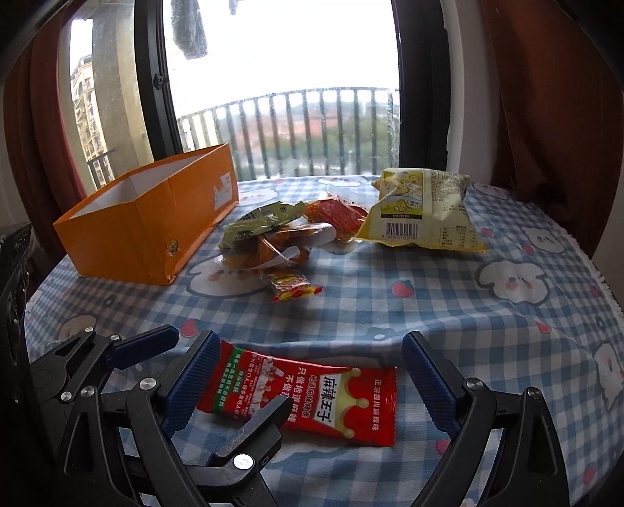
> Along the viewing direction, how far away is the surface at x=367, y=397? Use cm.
Estimated at 14 cm.
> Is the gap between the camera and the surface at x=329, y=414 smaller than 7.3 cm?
no
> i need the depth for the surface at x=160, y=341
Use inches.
Somewhere near 5 in.
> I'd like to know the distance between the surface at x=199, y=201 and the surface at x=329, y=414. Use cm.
The distance is about 30 cm.
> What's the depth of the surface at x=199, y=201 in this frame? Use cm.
Close to 30 cm.
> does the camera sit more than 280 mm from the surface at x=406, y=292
no
